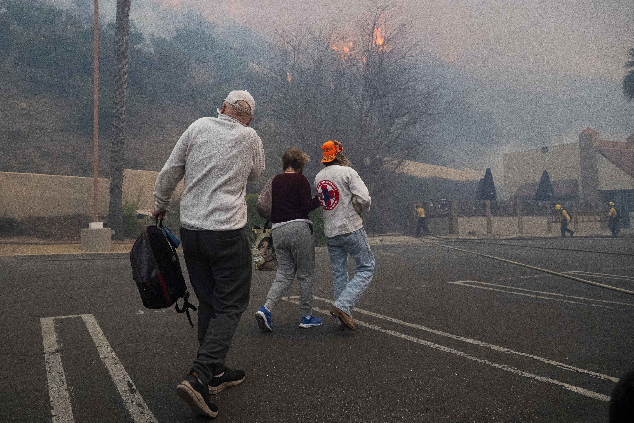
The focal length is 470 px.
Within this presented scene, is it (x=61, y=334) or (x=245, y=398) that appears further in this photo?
(x=61, y=334)

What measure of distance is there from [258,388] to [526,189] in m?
45.9

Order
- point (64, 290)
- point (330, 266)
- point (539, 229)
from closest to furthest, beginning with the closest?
point (64, 290)
point (330, 266)
point (539, 229)

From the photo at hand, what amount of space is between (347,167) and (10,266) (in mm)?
9099

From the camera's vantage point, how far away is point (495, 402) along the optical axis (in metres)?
2.76

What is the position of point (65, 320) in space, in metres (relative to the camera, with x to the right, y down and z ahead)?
(-2.69, 1.17, 5.07)

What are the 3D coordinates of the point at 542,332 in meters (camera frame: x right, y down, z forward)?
(2.11, 1.13, 4.41)

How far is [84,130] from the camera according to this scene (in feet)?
102

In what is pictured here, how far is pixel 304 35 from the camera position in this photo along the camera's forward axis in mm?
23178

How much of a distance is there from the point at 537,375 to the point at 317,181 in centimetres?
260

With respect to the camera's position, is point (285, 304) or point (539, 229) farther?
point (539, 229)

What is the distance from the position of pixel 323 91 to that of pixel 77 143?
642 inches

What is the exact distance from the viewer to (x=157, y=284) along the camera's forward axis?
2.91 m

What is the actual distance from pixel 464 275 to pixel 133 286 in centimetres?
576

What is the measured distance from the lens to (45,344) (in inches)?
163

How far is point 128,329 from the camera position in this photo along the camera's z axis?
469 cm

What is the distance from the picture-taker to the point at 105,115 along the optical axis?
31.7 m

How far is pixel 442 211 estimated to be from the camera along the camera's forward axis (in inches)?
1093

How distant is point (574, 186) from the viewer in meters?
39.9

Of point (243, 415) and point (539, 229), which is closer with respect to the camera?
point (243, 415)

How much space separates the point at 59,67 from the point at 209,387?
3854cm

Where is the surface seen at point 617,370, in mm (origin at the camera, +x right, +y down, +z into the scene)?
(2123, 1119, 3332)

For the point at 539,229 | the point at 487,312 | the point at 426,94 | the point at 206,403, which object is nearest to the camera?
the point at 206,403
